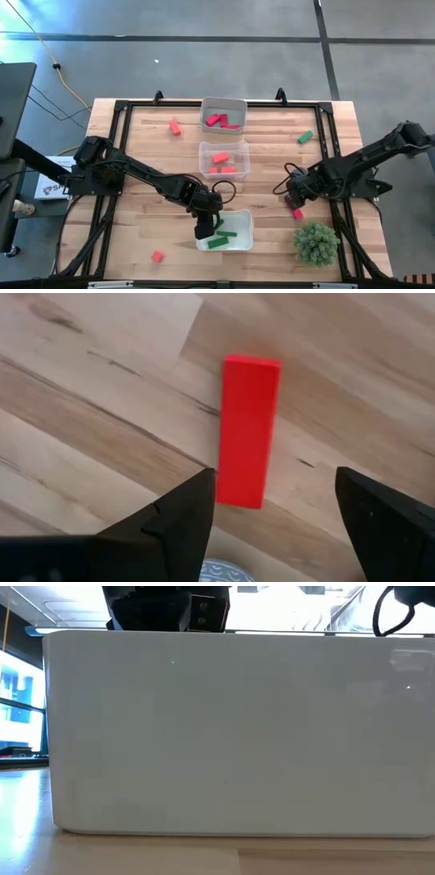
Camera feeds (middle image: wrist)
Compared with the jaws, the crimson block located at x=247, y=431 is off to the left.
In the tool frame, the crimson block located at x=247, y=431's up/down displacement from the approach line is 3 millimeters up.
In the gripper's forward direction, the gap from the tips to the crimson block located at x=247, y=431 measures 45 millimeters.
